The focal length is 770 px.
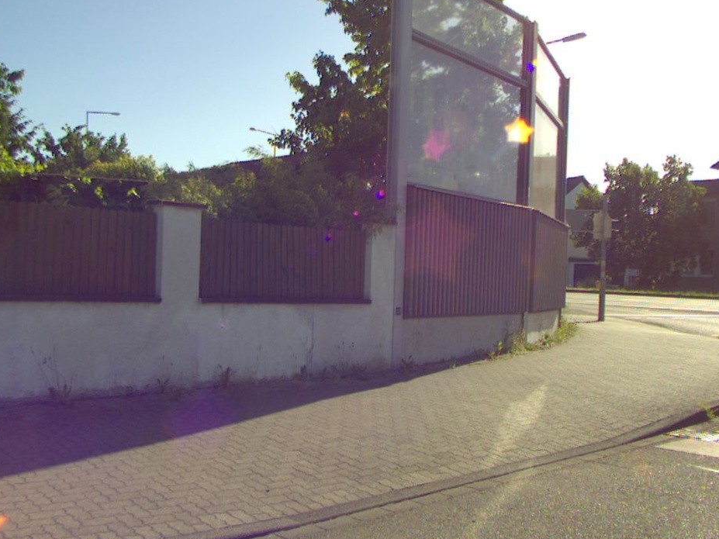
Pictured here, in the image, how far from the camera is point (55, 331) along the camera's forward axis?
714 cm

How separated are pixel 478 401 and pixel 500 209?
4.73 m

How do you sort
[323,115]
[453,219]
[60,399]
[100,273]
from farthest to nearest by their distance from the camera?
1. [323,115]
2. [453,219]
3. [100,273]
4. [60,399]

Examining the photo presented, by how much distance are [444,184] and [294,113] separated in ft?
11.6

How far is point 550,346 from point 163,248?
7.86 m

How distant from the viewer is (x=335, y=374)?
30.8 feet

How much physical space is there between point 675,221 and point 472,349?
53.9m

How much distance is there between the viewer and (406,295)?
1053 centimetres

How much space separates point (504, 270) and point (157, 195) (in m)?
6.24

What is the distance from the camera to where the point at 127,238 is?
776cm

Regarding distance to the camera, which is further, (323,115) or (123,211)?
(323,115)

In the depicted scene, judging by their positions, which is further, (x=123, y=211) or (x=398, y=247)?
(x=398, y=247)

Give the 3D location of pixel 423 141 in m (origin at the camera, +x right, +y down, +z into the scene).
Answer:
(0.87, -1.74, 11.05)

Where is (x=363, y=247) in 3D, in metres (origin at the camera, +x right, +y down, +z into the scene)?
(0.03, -0.28, 10.15)

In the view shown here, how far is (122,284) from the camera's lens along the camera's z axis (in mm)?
7752

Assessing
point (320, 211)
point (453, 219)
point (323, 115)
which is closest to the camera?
point (320, 211)

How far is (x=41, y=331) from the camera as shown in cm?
704

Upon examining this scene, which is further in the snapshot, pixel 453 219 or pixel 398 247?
pixel 453 219

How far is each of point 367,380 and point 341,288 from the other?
3.98ft

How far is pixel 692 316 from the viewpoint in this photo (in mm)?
24460

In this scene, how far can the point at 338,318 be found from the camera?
9719 mm

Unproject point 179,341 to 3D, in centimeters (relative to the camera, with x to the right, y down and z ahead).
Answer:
(-194, 75, 813)

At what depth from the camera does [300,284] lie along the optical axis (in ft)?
31.0
